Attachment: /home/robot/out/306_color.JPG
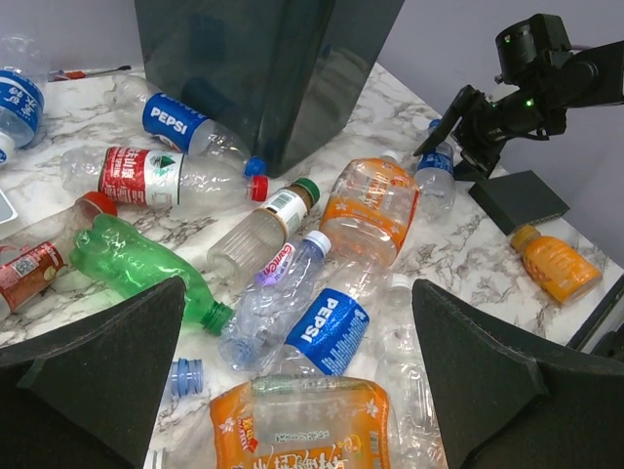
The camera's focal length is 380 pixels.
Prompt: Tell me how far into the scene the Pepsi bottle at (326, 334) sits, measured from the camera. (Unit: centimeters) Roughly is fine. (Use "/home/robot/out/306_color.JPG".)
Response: 36

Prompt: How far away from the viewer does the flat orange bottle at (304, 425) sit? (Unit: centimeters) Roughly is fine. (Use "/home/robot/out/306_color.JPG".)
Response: 29

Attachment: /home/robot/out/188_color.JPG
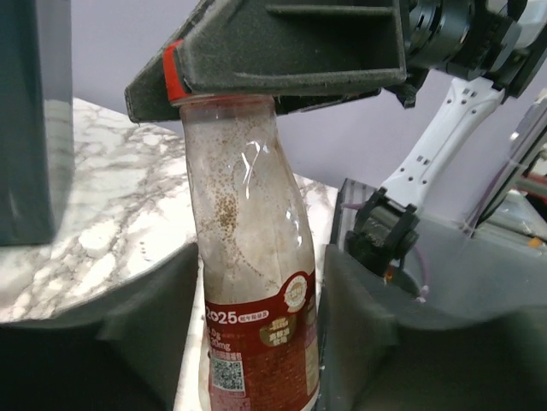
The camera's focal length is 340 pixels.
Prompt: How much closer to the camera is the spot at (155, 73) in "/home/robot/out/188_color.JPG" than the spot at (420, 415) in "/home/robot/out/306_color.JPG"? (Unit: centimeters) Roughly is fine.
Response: 27

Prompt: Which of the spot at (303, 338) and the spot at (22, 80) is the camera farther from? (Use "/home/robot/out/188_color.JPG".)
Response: spot at (22, 80)

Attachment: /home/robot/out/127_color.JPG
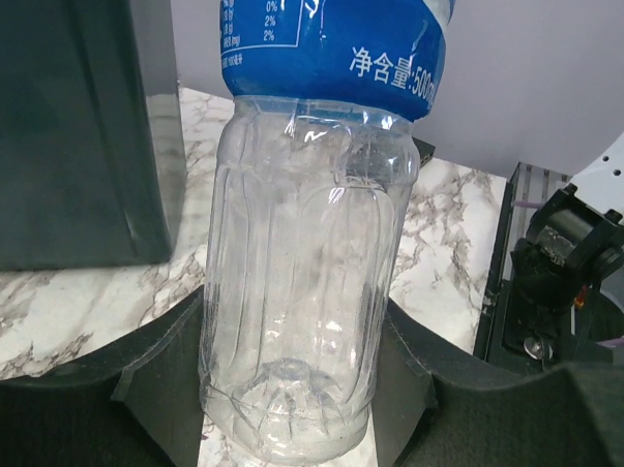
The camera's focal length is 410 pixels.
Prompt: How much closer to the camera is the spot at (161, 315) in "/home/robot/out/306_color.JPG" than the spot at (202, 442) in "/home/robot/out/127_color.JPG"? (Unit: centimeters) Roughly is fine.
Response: 23

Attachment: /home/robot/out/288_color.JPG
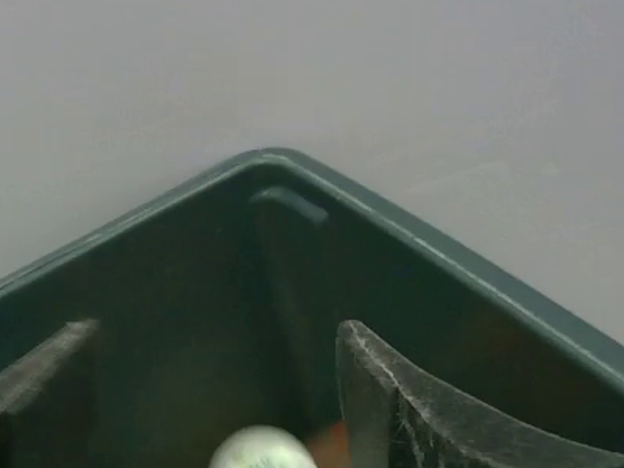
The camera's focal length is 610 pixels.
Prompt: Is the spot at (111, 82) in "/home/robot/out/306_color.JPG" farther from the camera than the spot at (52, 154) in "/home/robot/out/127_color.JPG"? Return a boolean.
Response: True

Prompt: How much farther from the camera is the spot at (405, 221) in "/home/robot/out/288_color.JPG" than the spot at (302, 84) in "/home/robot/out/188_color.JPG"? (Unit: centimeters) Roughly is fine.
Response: 12

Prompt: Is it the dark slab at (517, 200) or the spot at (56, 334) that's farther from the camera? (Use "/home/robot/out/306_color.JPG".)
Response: dark slab at (517, 200)

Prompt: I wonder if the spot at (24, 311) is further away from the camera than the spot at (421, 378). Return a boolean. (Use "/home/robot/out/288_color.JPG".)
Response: True

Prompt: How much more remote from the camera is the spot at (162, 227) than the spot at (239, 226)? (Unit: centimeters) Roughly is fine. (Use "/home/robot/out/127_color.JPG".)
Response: 36

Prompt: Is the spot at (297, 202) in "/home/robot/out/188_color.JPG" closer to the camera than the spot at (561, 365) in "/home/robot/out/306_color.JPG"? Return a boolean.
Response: False

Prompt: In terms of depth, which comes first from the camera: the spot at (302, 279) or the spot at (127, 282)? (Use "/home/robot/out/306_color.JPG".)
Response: spot at (127, 282)

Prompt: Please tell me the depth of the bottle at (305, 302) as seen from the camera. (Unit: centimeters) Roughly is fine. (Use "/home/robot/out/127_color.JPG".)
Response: 10

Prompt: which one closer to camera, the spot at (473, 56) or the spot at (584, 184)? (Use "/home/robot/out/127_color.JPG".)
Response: spot at (584, 184)

